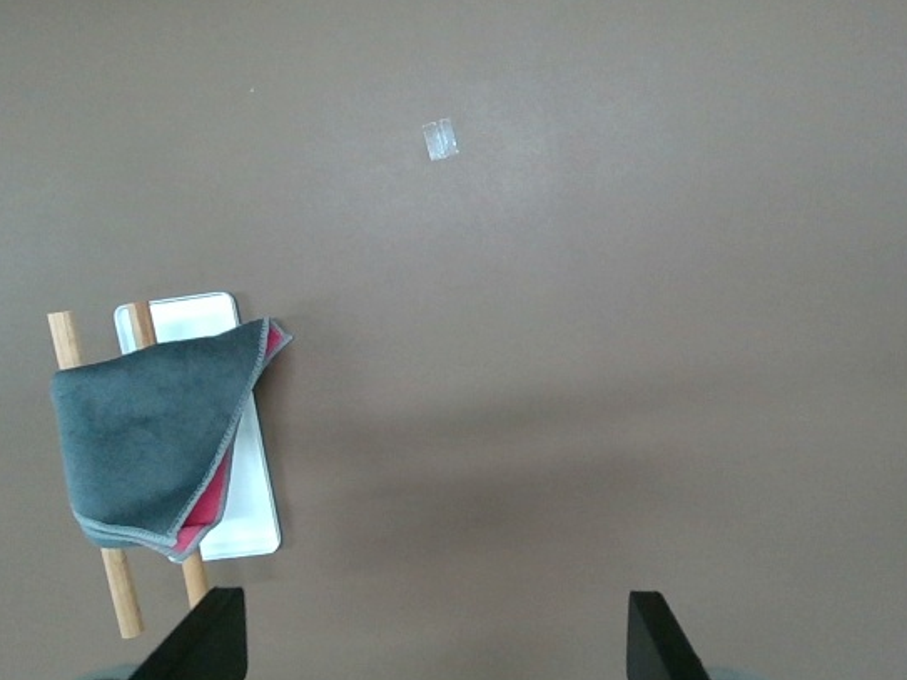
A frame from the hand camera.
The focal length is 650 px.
How should I move, left or right, to get my gripper in line with the cloth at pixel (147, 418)?
Hmm, left.
how far do I still have to push forward to be even with the cloth
(in meters)
0.295 m forward.
